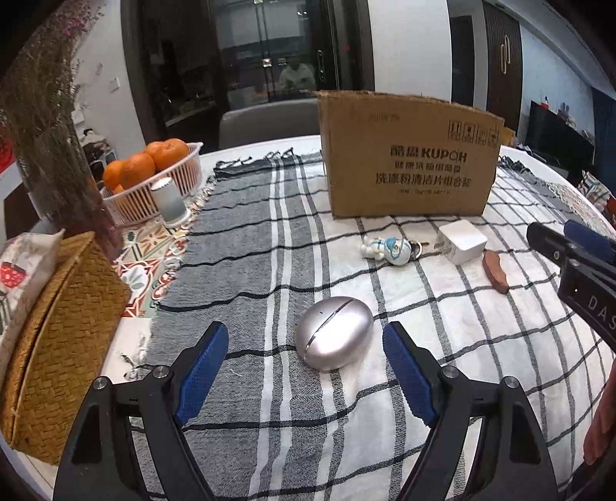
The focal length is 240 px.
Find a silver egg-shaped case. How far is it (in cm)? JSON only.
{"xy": [334, 333], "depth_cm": 15.7}
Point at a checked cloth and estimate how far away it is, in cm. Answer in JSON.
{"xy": [246, 239], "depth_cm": 28.5}
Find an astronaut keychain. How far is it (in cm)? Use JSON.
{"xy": [387, 249], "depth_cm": 22.2}
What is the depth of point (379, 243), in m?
0.231
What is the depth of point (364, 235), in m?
0.267
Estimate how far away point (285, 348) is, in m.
0.176
